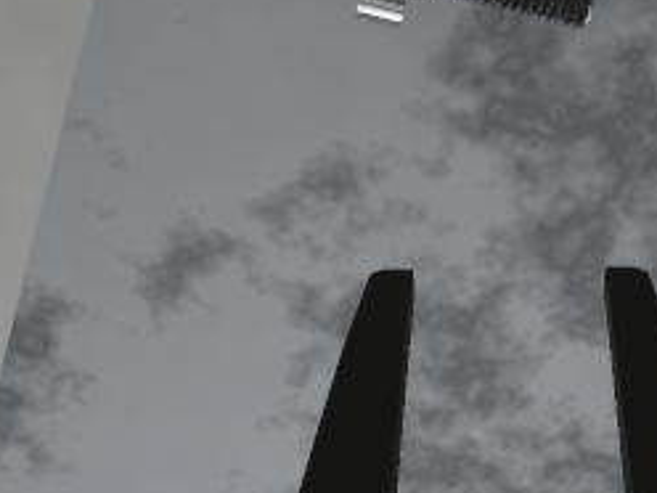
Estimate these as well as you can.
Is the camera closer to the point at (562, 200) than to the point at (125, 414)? yes
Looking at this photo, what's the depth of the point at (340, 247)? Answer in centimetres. roughly 34.4 cm
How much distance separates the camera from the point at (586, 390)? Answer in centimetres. roughly 36.5 cm
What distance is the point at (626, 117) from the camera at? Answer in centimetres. roughly 31.1 cm
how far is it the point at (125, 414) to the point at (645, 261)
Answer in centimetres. roughly 18.6 cm
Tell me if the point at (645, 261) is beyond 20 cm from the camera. yes
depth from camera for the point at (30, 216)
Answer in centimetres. roughly 35.0 cm
